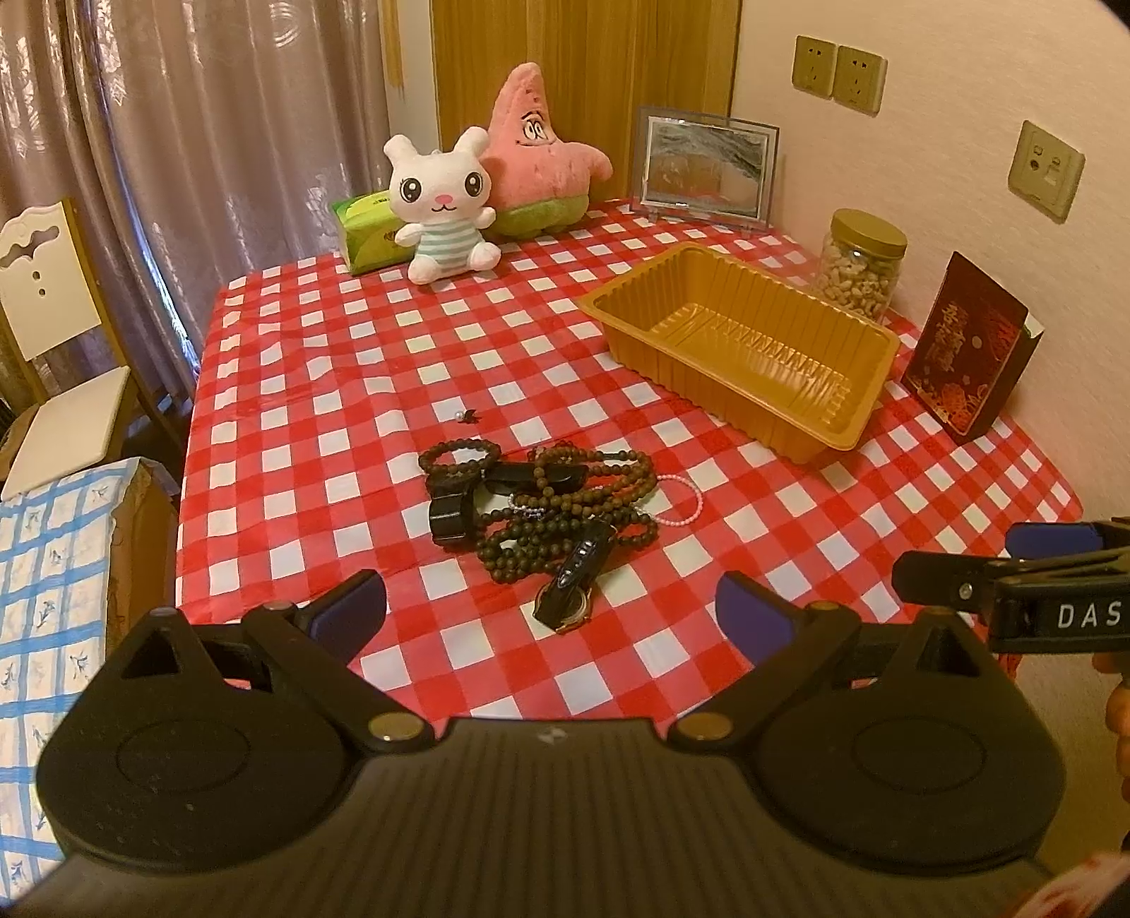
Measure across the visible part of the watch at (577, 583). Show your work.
True span ≈ 7.4 cm
Edges: (548, 627), (614, 528)
Apparent span = √((614 - 548)² + (627 - 528)²) = 119 px
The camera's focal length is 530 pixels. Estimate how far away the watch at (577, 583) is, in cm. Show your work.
Depth = focal length × true span / apparent span = 530 × 7.4 / 119 = 33.0 cm
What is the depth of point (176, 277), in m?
1.250
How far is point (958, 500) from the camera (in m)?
0.373
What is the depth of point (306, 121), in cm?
113.8
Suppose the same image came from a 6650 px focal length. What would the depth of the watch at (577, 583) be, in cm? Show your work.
Depth = focal length × true span / apparent span = 6650 × 7.4 / 119 = 413.5 cm
